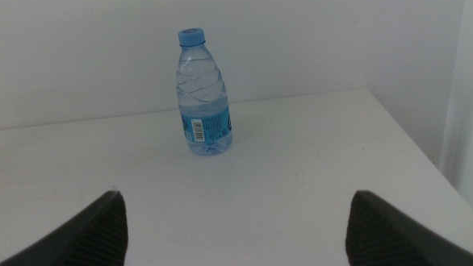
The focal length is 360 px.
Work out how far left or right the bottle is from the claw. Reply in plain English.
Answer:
To be in line with the bottle, the fingertips should slide 2.9 cm left.
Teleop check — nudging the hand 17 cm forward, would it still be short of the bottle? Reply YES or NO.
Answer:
YES.
